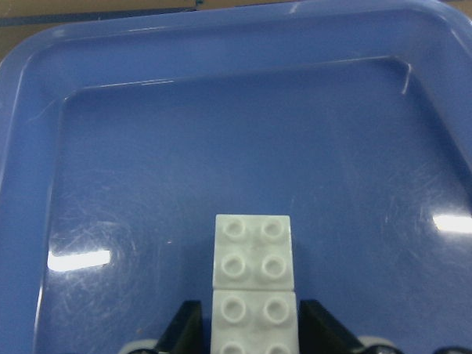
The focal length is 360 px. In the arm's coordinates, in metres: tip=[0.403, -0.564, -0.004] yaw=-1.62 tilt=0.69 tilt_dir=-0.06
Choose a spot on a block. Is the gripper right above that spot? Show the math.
Block: at (254, 258)
Spot straight below the gripper: (249, 319)
Error right in the image: about 0.001 m
Error up in the image: about 0.018 m
Image right, in the arm's axes = (cos(yaw), sin(yaw)) = (cos(-1.62), sin(-1.62)) = (-0.049, -0.999)
Image up, in the arm's axes = (-sin(yaw), cos(yaw)) = (0.999, -0.049)
Move = error right * image right + error up * image up = 0.001 * (-0.049, -0.999) + 0.018 * (0.999, -0.049) = (0.018, -0.002) m
New position = tip + move = (0.403, -0.564) + (0.018, -0.002) = (0.421, -0.566) m
Distance to move = sqrt(0.018^2 + (-0.002)^2) = 0.018 m
Lined up (within 0.02 m)? 0.018 < 0.02, so yes
